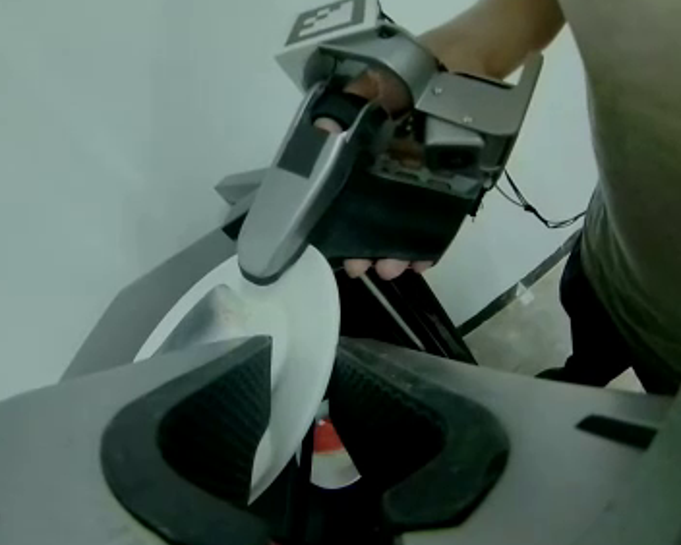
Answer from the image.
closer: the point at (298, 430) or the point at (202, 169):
the point at (298, 430)
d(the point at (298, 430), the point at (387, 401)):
3.8 centimetres
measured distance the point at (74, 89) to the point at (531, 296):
150.3 centimetres
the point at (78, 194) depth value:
45.7 centimetres
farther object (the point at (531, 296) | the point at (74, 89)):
the point at (531, 296)
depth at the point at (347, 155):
13.3 centimetres
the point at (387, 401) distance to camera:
9.0 centimetres
